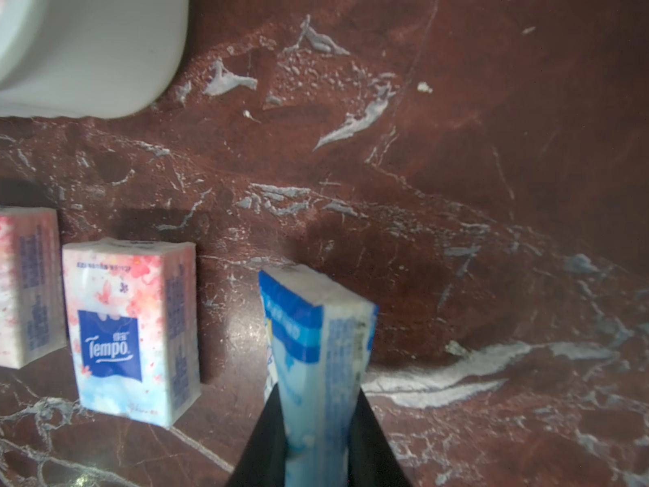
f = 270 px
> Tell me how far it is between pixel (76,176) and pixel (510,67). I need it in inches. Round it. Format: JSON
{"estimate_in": 8}
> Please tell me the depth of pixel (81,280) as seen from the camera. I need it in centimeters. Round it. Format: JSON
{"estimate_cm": 12}
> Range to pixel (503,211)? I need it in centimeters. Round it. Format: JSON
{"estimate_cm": 11}
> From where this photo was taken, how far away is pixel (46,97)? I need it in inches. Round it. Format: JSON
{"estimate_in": 3}
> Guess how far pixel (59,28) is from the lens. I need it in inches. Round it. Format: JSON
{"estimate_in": 3}
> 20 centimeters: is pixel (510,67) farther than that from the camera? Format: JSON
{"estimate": false}
